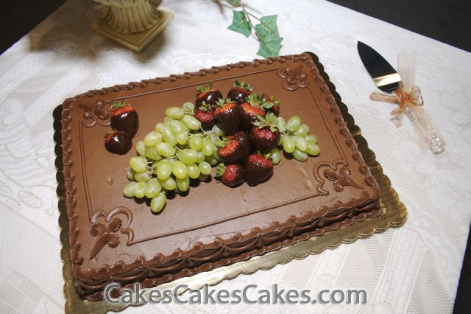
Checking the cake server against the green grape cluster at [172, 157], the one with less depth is the green grape cluster.
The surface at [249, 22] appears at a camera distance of 98.5 cm.
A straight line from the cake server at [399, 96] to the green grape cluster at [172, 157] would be 40.7 cm long.
